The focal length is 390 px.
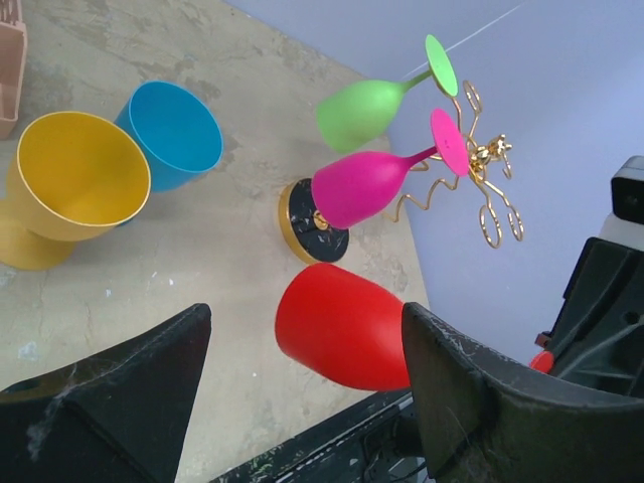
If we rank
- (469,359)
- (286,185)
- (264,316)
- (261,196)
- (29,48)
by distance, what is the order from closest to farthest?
(469,359) → (29,48) → (264,316) → (261,196) → (286,185)

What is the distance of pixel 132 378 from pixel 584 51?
948 mm

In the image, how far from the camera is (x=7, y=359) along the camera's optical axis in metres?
0.34

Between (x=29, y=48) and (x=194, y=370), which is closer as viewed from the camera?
(x=194, y=370)

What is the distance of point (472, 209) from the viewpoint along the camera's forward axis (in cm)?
89.0

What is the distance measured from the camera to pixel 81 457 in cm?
6.8

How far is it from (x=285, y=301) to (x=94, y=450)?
0.21 meters

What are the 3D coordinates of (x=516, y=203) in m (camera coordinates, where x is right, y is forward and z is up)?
(0.404, 0.829, 0.088)

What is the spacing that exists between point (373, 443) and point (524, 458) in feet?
2.15

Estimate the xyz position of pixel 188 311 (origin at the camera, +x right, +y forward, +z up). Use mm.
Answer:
(-47, 131, -22)

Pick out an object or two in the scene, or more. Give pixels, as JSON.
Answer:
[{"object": "blue glass", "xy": [172, 132]}, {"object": "green glass", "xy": [357, 112]}, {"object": "wine glass rack", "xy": [482, 157]}, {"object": "yellow glass", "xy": [75, 181]}, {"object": "pink glass", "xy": [362, 185]}]

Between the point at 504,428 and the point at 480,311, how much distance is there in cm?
87.9

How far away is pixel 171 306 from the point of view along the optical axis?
457 millimetres

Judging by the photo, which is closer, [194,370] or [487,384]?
[487,384]

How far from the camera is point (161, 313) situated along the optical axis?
1.467 feet

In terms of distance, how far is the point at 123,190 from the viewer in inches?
12.45

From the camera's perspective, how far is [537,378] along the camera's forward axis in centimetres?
7.9

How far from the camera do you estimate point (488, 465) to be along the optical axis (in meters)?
0.07
